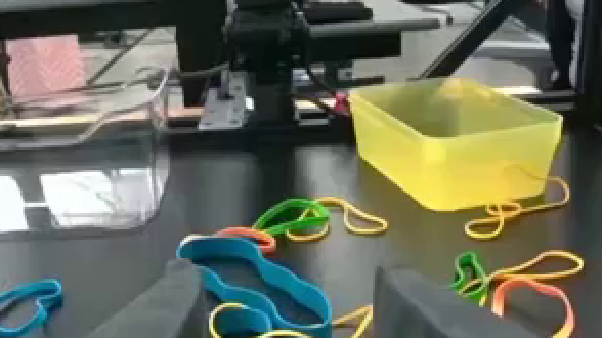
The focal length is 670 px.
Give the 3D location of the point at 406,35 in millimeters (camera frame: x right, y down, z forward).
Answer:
(174, -225, 1151)

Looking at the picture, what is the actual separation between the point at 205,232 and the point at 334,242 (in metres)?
0.106

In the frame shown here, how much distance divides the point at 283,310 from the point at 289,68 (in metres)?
0.373

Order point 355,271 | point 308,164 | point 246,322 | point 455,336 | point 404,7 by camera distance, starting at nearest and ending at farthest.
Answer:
point 455,336
point 246,322
point 355,271
point 308,164
point 404,7

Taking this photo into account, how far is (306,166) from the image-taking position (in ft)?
2.203

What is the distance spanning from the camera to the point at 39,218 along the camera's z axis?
54.5 centimetres

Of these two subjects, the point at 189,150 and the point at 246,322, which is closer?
the point at 246,322

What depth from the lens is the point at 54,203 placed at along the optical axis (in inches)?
21.30

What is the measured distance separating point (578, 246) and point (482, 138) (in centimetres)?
10.7

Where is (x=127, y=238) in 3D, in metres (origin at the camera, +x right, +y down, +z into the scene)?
(-0.143, 0.057, 0.535)

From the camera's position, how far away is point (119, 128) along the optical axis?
52.5 centimetres

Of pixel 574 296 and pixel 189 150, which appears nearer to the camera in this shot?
pixel 574 296

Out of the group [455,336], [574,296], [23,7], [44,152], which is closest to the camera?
[455,336]

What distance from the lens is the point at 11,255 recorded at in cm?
51.3

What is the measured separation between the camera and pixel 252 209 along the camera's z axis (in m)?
0.579

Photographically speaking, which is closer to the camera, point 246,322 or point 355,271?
point 246,322

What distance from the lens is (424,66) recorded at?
75.9 cm

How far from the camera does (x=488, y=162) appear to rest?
0.552 meters

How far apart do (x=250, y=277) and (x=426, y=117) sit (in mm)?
329

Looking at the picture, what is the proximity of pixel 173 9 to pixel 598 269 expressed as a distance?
0.815 meters

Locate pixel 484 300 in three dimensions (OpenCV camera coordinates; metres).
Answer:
(0.114, 0.083, 0.433)

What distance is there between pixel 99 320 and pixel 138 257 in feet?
0.287

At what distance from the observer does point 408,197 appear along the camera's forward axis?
592mm
